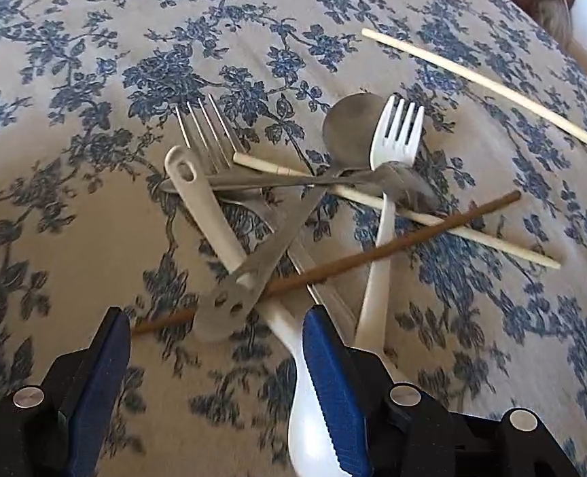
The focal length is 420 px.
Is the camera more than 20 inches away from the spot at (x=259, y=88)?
Nope.
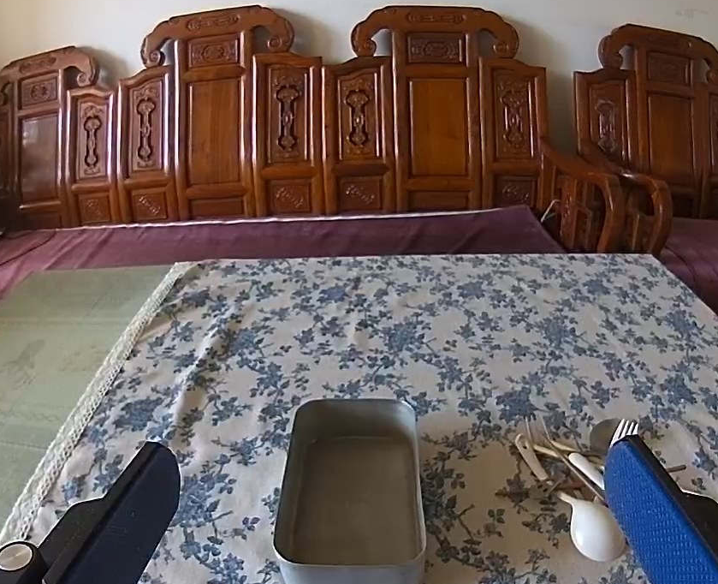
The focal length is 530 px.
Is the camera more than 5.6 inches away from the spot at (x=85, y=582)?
Nope.
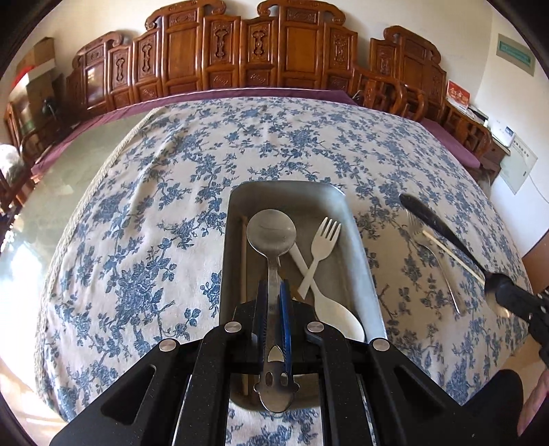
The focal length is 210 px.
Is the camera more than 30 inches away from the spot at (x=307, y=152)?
Nope.
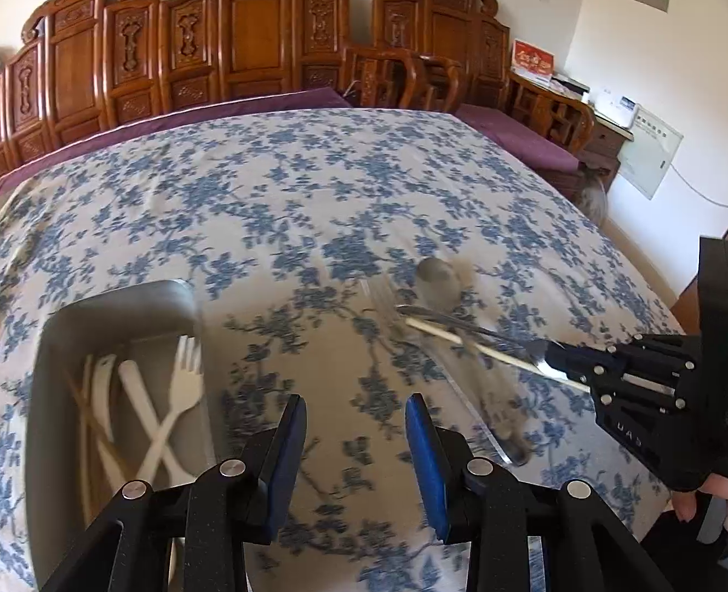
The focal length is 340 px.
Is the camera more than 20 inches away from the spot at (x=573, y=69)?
Yep.
